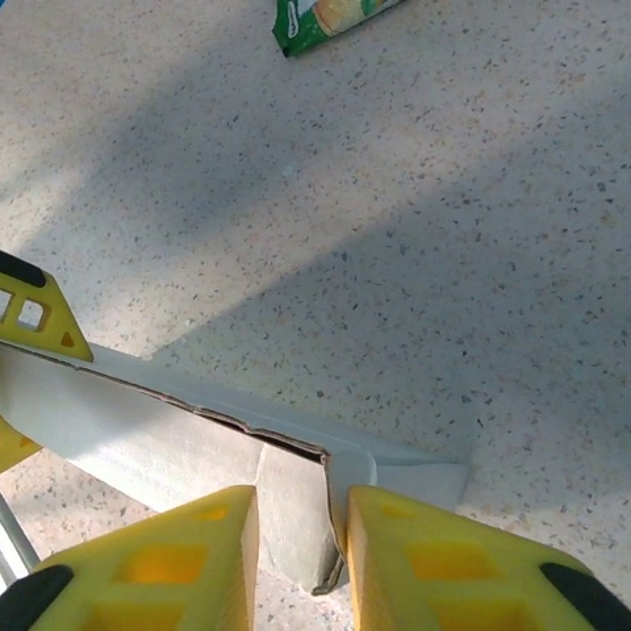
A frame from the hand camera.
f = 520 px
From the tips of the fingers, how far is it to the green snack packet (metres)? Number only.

0.317

